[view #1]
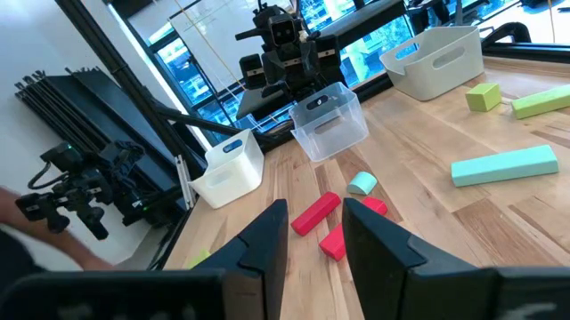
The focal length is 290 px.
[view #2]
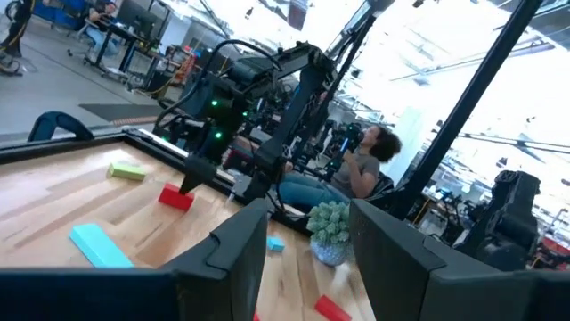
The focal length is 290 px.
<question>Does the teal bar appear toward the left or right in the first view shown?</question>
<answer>Right</answer>
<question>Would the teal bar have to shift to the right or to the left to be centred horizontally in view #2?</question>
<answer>Right</answer>
